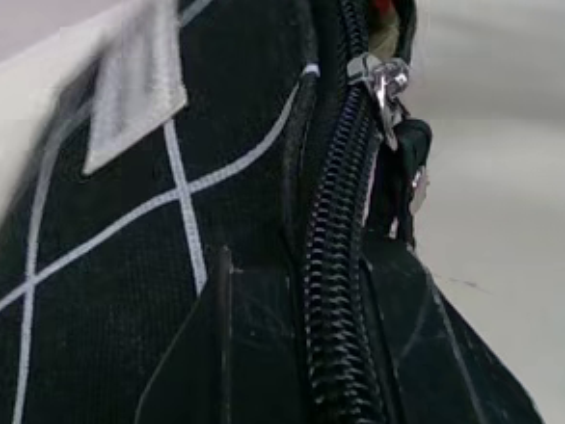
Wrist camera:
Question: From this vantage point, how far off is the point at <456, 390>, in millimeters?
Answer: 66

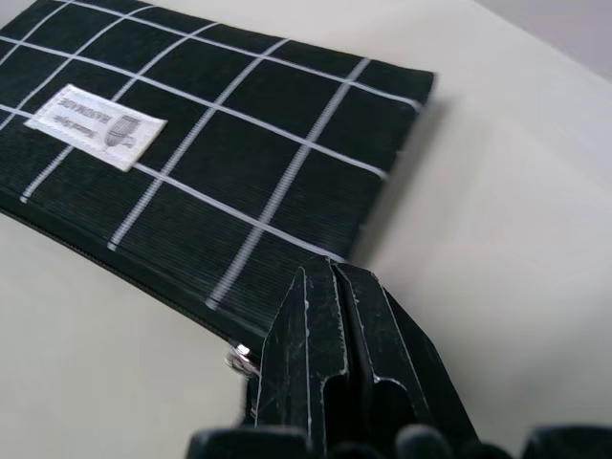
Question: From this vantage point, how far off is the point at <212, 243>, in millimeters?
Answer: 118

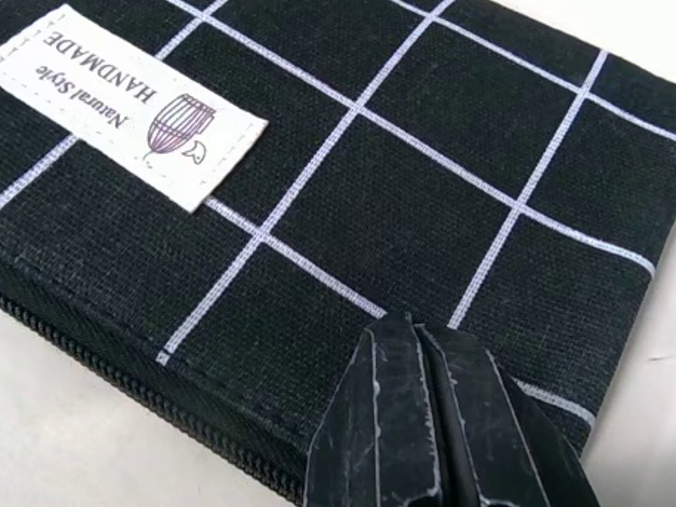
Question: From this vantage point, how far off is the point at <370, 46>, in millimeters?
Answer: 142

